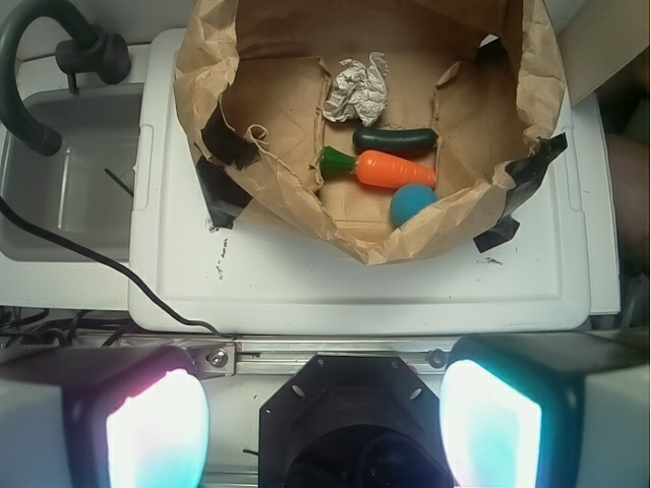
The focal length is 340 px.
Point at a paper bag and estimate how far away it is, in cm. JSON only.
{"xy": [258, 63], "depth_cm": 30.2}
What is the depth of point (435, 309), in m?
0.28
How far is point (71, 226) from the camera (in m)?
0.35
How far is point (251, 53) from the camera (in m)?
0.30
